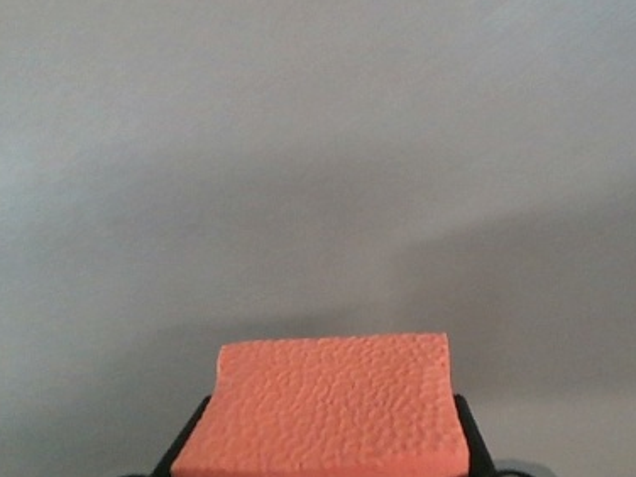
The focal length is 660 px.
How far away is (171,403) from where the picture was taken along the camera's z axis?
0.252 meters

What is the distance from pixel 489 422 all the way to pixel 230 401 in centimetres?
13.6

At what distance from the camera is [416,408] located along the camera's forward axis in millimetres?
133

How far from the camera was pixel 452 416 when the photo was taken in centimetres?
13.0

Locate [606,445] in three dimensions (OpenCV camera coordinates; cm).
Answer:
(10.7, 7.7, 24.0)

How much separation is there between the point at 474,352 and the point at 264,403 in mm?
120

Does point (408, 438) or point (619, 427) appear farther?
point (619, 427)

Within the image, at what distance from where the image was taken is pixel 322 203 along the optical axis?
9.05 inches

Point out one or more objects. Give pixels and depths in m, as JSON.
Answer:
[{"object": "orange block", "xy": [323, 454], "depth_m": 0.122}]

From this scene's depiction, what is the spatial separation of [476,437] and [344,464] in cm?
3.3

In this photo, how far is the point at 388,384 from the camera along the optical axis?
0.142 metres

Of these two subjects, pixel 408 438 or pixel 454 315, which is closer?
pixel 408 438

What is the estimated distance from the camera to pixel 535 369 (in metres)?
0.237

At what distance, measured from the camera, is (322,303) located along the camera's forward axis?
0.238m

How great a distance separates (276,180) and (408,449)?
0.415 ft

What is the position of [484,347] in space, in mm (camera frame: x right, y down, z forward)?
(61, 39, 237)

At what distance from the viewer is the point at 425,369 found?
14.6 cm
